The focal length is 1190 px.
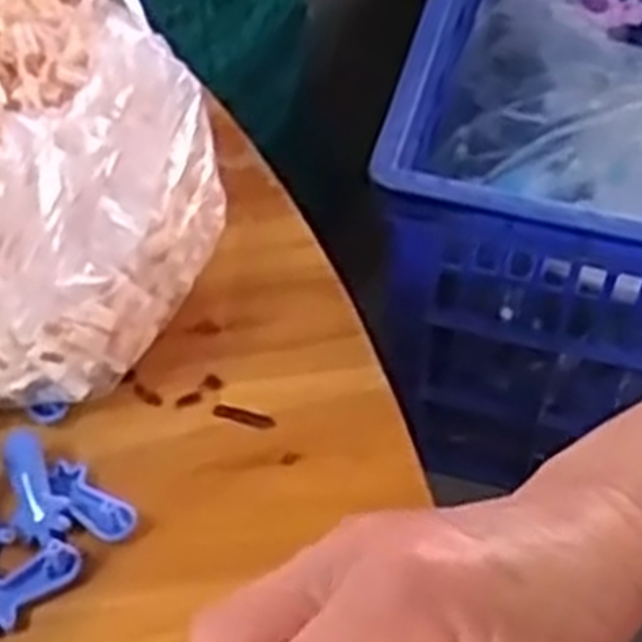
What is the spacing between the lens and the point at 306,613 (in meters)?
0.273

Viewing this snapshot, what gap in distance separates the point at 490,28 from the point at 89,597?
0.928 metres

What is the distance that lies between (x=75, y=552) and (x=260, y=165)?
0.182 metres

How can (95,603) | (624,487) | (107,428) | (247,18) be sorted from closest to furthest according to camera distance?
(624,487) < (95,603) < (107,428) < (247,18)

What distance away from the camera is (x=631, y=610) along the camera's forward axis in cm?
29.0

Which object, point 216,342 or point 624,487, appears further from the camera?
point 216,342

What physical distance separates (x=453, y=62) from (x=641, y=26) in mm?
190

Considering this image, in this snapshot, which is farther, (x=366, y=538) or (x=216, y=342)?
(x=216, y=342)

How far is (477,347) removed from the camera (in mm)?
1139

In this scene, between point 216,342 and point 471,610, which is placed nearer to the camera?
point 471,610

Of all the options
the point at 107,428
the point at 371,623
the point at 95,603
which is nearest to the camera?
the point at 371,623

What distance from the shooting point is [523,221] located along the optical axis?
934 mm

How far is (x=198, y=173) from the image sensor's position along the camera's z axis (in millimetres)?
446

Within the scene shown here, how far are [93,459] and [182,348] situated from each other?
53 mm

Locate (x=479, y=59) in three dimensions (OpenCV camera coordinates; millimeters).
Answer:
(152, -248, 1181)

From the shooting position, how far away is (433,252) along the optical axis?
1019 millimetres

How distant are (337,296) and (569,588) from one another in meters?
0.190

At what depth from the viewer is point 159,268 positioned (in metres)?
0.420

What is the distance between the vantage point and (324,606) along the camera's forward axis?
27.0cm

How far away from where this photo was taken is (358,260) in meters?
1.239

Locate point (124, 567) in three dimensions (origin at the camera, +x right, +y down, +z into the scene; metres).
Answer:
(-0.064, 0.080, 0.377)

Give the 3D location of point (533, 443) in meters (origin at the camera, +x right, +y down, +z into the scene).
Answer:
(0.217, 0.126, 1.213)

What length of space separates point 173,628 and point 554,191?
0.804 m
